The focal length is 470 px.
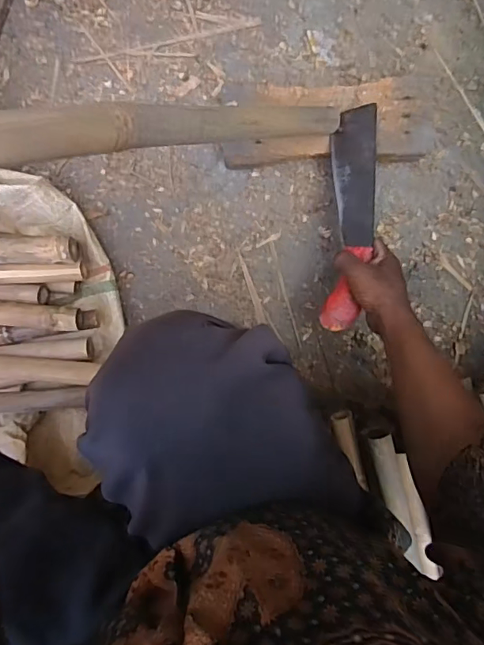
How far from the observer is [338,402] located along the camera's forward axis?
761 mm

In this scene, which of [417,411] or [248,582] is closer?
[248,582]

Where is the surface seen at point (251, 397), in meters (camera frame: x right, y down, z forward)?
(0.007, 0.053, 0.336)

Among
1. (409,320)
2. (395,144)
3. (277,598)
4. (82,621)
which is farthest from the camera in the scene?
(395,144)

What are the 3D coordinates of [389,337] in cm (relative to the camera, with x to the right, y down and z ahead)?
(17.1, 1.8, 54.7)

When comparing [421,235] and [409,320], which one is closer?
[409,320]

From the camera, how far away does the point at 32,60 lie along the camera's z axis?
2.288ft

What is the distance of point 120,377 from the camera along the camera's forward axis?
0.325 meters

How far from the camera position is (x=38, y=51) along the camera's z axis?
696 mm

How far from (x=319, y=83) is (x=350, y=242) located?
265 mm

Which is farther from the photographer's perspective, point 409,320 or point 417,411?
point 409,320

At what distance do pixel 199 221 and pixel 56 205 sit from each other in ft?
0.678

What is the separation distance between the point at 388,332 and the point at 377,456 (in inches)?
5.87

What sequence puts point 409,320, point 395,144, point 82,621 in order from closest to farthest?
point 82,621, point 409,320, point 395,144

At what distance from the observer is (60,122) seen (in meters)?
0.333

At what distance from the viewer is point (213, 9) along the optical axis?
2.275 feet

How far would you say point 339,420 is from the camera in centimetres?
61.9

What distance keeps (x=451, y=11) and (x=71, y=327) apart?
0.717 m

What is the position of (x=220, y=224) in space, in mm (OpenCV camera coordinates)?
(-34, -152, 735)

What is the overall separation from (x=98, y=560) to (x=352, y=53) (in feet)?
2.462

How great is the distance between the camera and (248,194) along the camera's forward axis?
28.76 inches

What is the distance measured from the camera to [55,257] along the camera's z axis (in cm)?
64.1

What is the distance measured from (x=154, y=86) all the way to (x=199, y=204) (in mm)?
184
